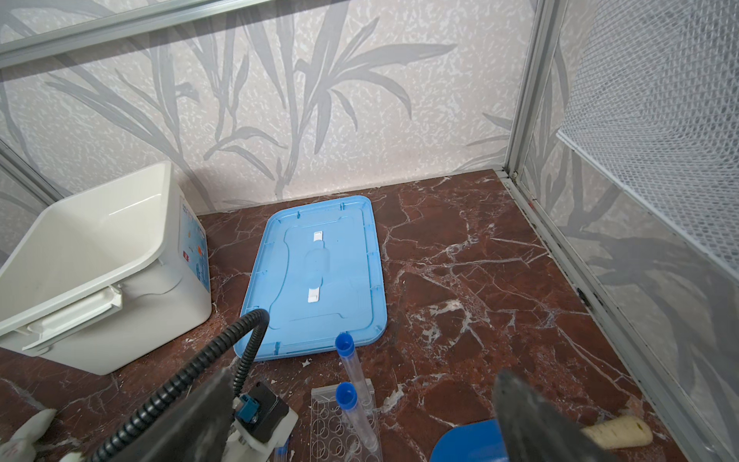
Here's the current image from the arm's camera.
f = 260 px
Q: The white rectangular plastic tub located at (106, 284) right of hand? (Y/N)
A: N
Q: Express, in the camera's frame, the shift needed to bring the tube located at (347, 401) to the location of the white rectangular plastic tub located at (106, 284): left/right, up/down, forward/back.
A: 30.6 cm left, 5.8 cm up and 12.9 cm forward
